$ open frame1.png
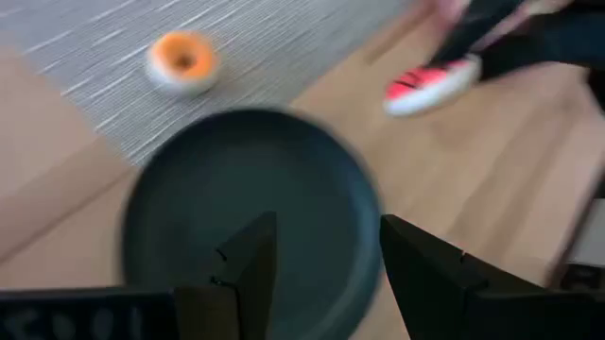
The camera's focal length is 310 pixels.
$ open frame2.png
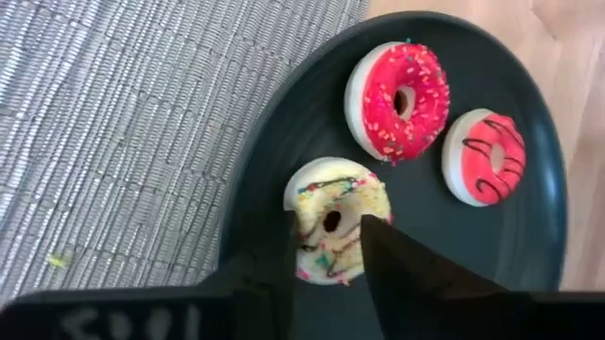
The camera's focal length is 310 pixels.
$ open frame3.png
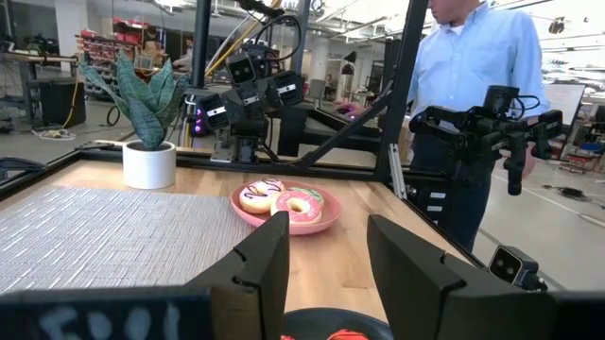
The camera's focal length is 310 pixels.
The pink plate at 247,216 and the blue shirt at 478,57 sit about 881 mm from each other.
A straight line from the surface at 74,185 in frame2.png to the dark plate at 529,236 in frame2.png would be 244 mm long.
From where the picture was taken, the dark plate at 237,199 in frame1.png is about 245 mm away.
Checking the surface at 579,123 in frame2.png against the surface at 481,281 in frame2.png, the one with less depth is the surface at 481,281 in frame2.png.
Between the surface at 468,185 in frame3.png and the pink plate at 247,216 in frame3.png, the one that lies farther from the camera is the surface at 468,185 in frame3.png.
